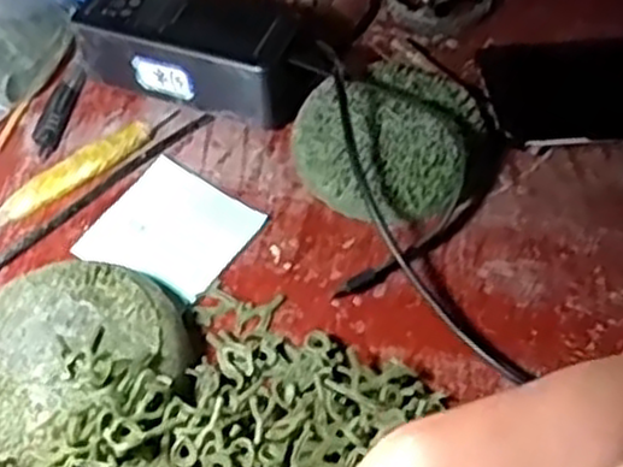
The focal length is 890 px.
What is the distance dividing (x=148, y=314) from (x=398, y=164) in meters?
0.159

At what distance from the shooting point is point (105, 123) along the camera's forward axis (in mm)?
530

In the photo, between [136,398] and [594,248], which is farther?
[594,248]

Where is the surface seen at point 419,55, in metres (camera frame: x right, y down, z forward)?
(0.067, -0.110, 0.553)

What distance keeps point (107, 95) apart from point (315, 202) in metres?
0.155

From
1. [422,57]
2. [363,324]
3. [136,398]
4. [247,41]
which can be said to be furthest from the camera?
[422,57]

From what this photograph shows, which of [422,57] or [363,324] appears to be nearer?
[363,324]

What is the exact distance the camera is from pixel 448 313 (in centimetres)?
43.9

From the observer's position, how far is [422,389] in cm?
41.4

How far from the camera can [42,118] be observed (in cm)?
52.2

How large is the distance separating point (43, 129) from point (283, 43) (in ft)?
0.491

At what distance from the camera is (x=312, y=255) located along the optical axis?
0.469 meters

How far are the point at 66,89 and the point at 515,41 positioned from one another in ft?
0.901

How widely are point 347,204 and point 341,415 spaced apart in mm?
127

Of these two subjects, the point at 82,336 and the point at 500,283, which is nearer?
the point at 82,336

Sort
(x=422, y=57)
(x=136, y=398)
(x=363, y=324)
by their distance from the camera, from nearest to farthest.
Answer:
1. (x=136, y=398)
2. (x=363, y=324)
3. (x=422, y=57)

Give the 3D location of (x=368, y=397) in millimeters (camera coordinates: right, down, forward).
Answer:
(26, 74, 403)

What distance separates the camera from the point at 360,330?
0.443 metres

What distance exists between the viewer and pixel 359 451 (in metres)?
0.388

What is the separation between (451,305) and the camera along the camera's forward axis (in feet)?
1.460

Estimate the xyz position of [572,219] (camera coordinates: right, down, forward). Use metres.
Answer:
(0.140, -0.007, 0.484)

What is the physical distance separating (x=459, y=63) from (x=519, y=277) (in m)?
0.163

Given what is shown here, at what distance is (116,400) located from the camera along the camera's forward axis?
1.230ft
